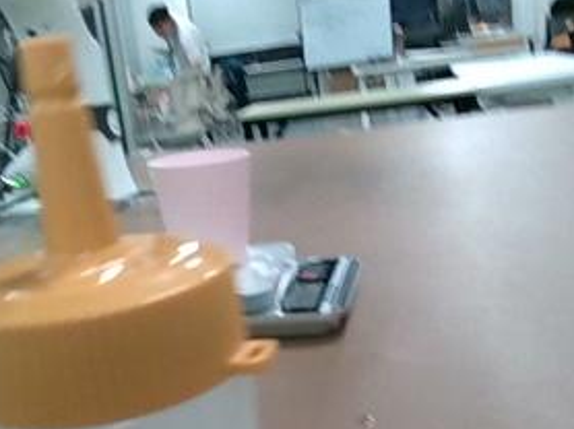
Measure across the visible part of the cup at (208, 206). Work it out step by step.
Actual span ≈ 6.7 cm
Edges: (161, 208), (250, 205)
Apparent span = √((250 - 161)² + (208 - 205)²) = 89 px
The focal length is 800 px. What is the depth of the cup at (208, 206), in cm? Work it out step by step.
Distance from the camera = focal length · actual span / apparent span = 800 · 6.7 / 89 = 60.2 cm
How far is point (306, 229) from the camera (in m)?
0.875
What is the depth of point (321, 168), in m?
1.296
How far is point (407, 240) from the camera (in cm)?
77.8
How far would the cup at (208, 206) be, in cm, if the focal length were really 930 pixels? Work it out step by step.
Distance from the camera = focal length · actual span / apparent span = 930 · 6.7 / 89 = 70.0 cm
